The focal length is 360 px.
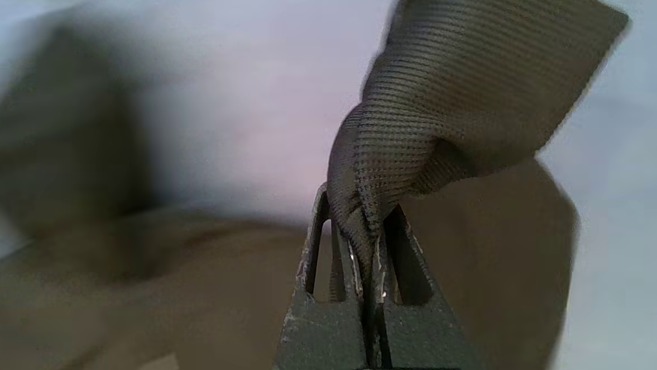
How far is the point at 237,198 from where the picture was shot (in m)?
0.36

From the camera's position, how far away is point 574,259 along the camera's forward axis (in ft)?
0.84

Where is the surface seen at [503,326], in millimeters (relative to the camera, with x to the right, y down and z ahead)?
(124, 101, 255)

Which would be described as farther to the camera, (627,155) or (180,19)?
(180,19)

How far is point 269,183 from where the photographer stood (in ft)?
1.12

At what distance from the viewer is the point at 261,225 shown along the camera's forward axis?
1.061 ft

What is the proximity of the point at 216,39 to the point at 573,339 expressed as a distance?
39.0 cm

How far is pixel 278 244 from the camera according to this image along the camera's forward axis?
1.013 ft

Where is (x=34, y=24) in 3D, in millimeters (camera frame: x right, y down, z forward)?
(-325, -177, 390)

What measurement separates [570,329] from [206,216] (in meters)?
0.32

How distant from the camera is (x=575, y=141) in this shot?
253mm

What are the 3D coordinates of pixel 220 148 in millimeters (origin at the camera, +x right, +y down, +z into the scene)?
(-108, -35, 353)

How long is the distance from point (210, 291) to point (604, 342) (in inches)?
12.54

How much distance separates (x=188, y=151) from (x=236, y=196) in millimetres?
70

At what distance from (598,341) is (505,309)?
0.09m

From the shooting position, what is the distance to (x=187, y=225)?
0.33 metres

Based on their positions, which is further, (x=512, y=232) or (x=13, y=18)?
(x=13, y=18)

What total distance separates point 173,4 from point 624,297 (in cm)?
45.1

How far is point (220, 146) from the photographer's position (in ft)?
1.16

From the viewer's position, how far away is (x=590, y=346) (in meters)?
0.27

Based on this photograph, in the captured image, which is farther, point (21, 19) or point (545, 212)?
point (21, 19)
